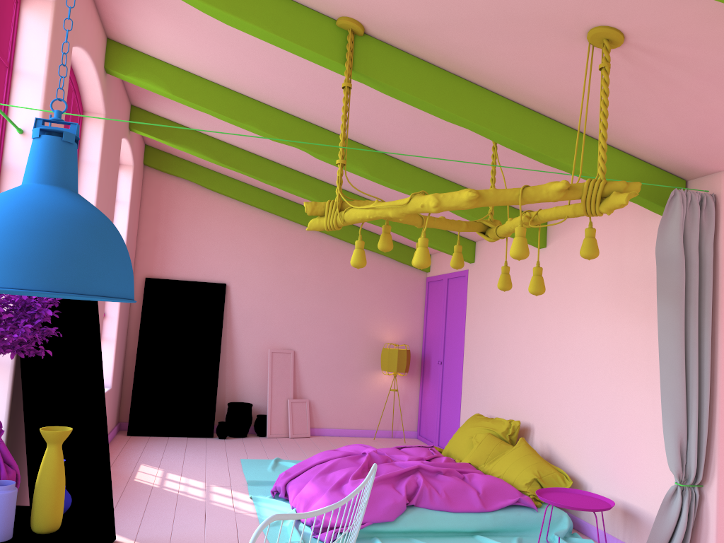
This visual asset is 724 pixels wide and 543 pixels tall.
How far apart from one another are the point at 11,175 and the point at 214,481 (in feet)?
12.5

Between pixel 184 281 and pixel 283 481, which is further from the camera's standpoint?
pixel 184 281

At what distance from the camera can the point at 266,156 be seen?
7.69 m

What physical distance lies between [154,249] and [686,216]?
7171 millimetres

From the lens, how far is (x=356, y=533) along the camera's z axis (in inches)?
80.5

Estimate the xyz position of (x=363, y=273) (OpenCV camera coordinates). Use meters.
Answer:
(0.02, -0.08, 9.92)

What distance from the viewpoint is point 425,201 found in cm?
346

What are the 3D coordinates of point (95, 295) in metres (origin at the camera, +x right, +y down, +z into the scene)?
(-0.70, 0.04, 1.65)

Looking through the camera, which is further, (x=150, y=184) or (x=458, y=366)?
(x=150, y=184)

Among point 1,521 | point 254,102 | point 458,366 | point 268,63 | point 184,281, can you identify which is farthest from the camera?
point 184,281

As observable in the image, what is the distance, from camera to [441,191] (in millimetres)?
6354

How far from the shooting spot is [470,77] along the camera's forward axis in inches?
167

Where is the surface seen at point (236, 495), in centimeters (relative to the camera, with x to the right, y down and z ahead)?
(-120, 207, 598)

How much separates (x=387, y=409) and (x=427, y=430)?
0.72 metres

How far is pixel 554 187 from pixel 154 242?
7.20 meters

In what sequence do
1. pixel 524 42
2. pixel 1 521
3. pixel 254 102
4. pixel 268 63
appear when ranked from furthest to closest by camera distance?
pixel 254 102
pixel 268 63
pixel 524 42
pixel 1 521

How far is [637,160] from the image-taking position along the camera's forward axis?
15.0 feet

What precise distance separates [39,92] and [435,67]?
2.55 m

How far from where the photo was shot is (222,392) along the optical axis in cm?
929

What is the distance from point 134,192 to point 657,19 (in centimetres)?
701

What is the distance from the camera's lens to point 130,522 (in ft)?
16.4

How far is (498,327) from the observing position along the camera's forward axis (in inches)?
296
